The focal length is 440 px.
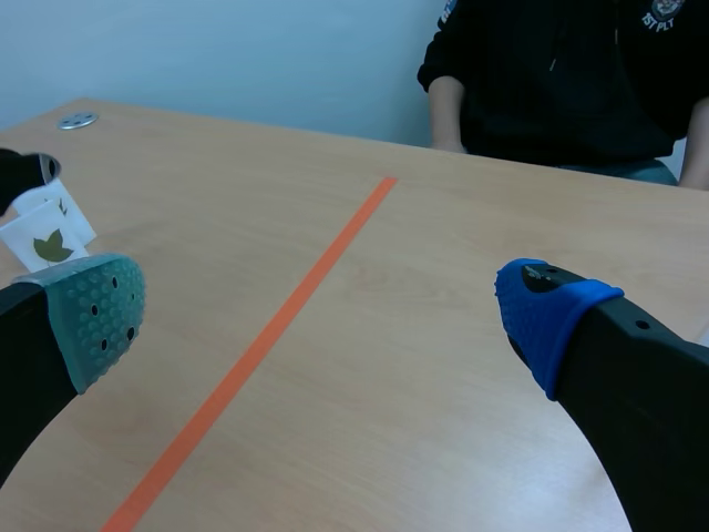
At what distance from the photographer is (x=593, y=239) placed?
1.615ft

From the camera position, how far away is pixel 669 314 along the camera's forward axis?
40.9 centimetres

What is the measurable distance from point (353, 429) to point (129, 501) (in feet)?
0.574

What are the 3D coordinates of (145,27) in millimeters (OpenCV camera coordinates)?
(-438, -481, 869)

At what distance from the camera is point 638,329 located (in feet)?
0.242

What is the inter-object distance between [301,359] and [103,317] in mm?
314

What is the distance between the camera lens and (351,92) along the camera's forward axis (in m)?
1.024

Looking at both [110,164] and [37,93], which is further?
[37,93]

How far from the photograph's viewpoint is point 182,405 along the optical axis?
0.374 metres

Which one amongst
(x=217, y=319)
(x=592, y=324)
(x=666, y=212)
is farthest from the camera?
(x=666, y=212)

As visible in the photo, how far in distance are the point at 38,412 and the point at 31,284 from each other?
0.99 inches

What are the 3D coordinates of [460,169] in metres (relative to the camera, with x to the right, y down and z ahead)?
(0.141, -0.135, 0.617)

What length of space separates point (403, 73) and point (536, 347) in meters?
1.028

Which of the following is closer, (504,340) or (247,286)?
(504,340)

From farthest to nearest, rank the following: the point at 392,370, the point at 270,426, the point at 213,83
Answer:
the point at 213,83
the point at 392,370
the point at 270,426

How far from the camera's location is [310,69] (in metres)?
0.975

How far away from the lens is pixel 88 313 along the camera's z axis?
0.300ft

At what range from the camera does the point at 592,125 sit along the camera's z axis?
70.2 cm

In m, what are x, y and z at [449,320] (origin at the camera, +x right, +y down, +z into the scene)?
(0.086, 0.056, 0.423)

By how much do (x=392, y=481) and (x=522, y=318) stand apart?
0.262 meters

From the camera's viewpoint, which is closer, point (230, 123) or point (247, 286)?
point (247, 286)

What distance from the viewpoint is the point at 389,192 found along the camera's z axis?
0.588 m

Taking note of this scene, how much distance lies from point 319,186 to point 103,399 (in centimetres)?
36.5
